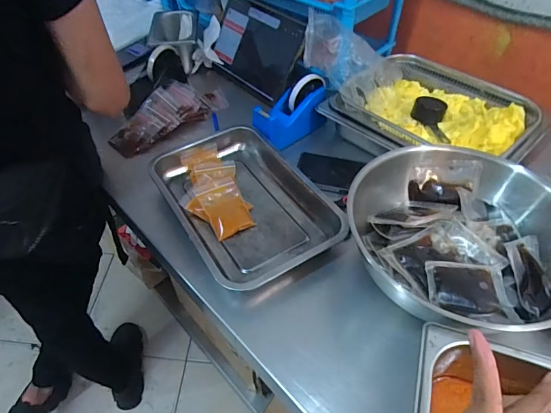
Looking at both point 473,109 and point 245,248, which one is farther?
point 473,109

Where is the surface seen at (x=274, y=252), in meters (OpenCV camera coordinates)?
(-0.003, 0.069, 0.581)

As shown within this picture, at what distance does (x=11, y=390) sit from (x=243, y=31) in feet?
4.22

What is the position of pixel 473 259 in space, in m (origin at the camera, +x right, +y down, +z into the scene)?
(0.235, 0.063, 0.481)

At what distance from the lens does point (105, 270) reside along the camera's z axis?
144.3 cm

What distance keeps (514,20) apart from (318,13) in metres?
0.37

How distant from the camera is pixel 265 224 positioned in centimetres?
61.6

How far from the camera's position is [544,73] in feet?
2.52

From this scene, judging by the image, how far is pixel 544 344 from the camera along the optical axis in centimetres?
50.3

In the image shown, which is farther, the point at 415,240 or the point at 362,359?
the point at 362,359

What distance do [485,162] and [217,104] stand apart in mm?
522

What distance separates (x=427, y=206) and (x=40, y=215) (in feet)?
1.86

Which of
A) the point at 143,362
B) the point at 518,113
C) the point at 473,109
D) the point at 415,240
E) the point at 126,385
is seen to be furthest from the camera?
the point at 143,362

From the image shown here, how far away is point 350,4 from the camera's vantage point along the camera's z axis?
2.317 feet

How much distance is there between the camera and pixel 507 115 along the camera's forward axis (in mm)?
647

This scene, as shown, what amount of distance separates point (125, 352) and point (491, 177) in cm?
109.1

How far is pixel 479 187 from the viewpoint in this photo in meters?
0.57

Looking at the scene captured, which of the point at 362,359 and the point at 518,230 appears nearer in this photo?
the point at 518,230

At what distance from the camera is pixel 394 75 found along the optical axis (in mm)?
758

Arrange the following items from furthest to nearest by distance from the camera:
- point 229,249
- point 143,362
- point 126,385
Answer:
point 143,362
point 126,385
point 229,249

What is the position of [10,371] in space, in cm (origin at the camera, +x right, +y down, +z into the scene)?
(-88.1, 55.0, 121.4)

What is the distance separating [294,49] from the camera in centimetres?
79.3

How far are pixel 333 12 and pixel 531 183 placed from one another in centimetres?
43.3
